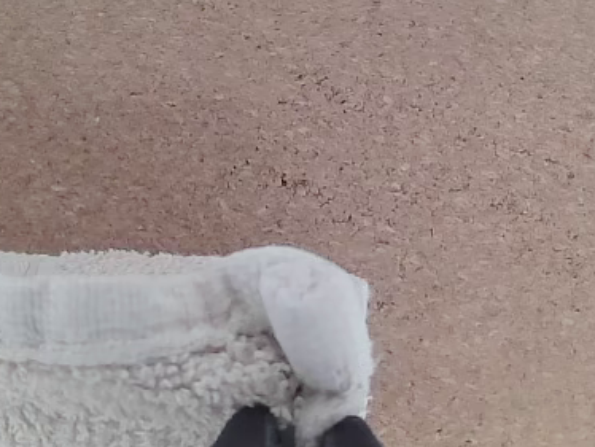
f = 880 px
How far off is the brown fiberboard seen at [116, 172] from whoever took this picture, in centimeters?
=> Roughly 19.9 centimeters.
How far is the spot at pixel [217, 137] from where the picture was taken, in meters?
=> Roughly 0.202 meters.
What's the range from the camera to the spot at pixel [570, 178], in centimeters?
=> Roughly 20.7 centimeters.
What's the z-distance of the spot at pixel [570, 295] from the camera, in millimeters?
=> Roughly 202 millimeters.
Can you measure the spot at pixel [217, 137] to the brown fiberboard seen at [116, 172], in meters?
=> Roughly 0.025 meters.
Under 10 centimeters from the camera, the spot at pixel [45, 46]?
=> No.
